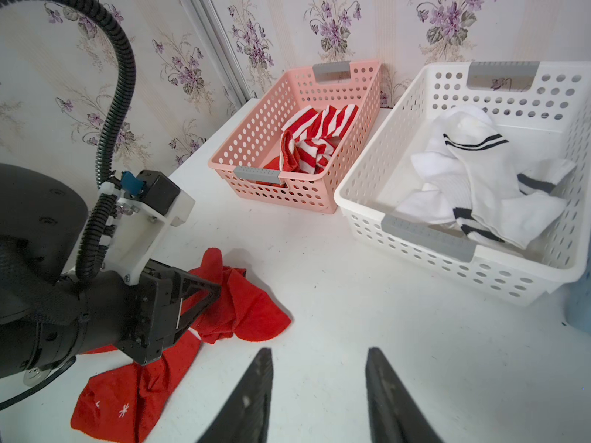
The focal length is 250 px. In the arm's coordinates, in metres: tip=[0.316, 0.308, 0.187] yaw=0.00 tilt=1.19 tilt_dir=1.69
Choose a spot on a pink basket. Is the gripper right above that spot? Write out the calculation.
Pink basket: at (247, 151)
Spot straight below the gripper: (369, 412)
Gap right in the picture ≈ -0.172 m
Gap up in the picture ≈ 0.366 m
Picture right, in the arm's axes = (cos(yaw), sin(yaw)) = (cos(0.00), sin(0.00)) = (1.000, 0.000)
Picture up, in the arm's axes = (-sin(yaw), cos(yaw)) = (0.000, 1.000)
Move = gap right · picture right + gap up · picture up = -0.172 · (1.000, 0.000) + 0.366 · (0.000, 1.000) = (-0.172, 0.366) m
Goal = tip + move = (0.316, 0.308) + (-0.172, 0.366) = (0.144, 0.674) m
Length of the move = √((-0.172)² + 0.366²) = 0.404 m
Lined up (within 0.02 m)? 0.404 ≥ 0.02, so no
